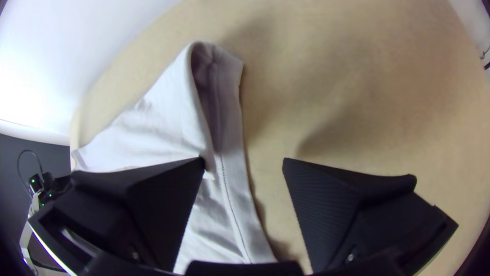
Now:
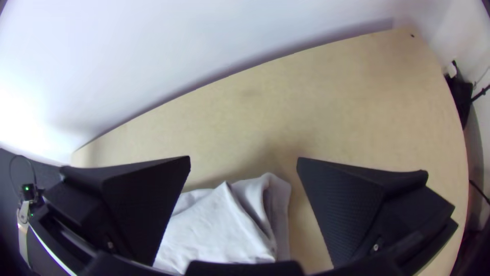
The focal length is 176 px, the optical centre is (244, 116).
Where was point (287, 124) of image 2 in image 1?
[241, 10]
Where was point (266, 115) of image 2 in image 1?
[222, 8]
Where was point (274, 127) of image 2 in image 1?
[229, 15]
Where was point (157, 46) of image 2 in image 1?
out of view
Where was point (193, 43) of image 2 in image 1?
out of view
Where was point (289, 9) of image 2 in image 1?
out of view
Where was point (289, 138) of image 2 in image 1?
[243, 21]
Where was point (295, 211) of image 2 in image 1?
[249, 101]
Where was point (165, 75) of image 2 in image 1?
[142, 6]
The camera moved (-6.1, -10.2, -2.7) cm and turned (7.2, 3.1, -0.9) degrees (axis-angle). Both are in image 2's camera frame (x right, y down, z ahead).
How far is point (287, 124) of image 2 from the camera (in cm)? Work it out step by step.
Match in image 1: (241, 10)
Lens distortion: too large to triangulate
Depth by eye ≈ 20.5 cm
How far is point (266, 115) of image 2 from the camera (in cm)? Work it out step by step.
Match in image 1: (222, 8)
Lens distortion: too large to triangulate
Depth by eye ≈ 21.8 cm
